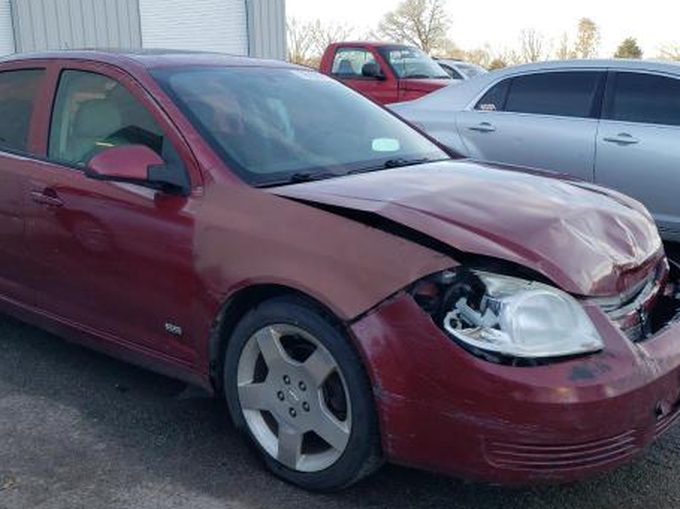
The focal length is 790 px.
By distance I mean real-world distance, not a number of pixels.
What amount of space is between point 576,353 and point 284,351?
979 mm

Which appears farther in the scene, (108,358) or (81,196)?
(108,358)

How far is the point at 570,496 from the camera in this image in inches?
113

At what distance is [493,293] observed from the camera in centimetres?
252

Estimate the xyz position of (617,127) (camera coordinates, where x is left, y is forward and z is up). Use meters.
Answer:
(-2.03, 5.98, 0.93)

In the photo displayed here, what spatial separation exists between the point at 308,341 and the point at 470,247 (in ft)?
2.16

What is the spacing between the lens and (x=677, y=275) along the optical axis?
10.9ft

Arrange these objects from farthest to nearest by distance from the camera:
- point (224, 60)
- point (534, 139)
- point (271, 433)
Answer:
point (534, 139)
point (224, 60)
point (271, 433)

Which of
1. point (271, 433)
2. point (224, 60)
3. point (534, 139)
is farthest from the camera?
point (534, 139)

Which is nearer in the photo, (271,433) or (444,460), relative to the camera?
(444,460)

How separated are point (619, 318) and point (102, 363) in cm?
259

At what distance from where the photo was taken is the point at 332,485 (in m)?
2.75

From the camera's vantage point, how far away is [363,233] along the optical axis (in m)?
2.64

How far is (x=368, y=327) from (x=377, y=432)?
14.2 inches

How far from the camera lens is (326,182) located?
3.07 metres

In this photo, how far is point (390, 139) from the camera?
12.5 ft

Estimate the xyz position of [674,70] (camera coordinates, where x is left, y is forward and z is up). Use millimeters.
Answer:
(-2403, 5903, 1324)

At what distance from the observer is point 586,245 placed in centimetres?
273

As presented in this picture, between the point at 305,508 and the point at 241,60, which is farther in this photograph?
the point at 241,60

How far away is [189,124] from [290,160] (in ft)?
1.44

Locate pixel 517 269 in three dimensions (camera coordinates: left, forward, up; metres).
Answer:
(-0.56, 2.54, -0.05)

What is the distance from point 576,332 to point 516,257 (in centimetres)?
29

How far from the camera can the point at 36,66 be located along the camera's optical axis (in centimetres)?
397
